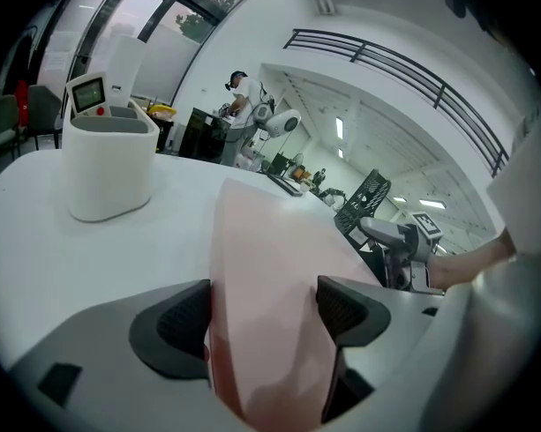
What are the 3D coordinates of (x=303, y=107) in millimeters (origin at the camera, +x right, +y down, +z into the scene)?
(1128, -3687, 3687)

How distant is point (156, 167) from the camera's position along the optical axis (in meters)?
0.19

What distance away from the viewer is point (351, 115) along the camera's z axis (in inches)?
92.60

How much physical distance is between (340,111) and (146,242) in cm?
405.0

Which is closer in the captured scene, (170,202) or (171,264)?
(171,264)

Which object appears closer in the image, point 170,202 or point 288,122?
point 170,202

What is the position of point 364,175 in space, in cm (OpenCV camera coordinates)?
(399.3, -167.9, 483.6)

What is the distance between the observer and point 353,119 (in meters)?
2.48

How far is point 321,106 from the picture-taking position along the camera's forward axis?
2918mm

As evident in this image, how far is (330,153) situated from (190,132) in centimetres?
536.3

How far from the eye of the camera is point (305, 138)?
5.52 meters

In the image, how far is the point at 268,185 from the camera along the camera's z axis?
486mm

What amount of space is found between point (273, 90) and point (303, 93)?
87.6 centimetres

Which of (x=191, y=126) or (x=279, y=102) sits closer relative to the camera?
(x=191, y=126)

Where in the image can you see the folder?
(272, 252)

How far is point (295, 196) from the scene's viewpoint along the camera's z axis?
0.56 m

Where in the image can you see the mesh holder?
(364, 196)

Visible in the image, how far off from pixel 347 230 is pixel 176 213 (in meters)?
0.45

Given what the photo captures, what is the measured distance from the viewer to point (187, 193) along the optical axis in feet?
0.63
